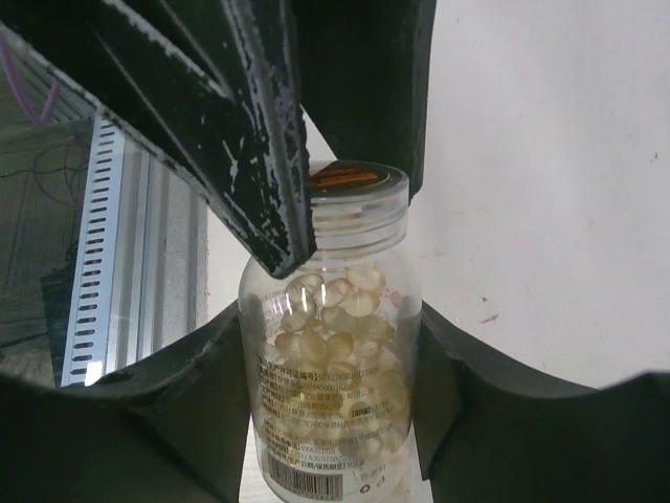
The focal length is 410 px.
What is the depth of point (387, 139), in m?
0.111
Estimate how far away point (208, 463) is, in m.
0.086
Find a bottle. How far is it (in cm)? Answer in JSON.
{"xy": [329, 330], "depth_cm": 9.6}
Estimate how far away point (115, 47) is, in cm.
8.2
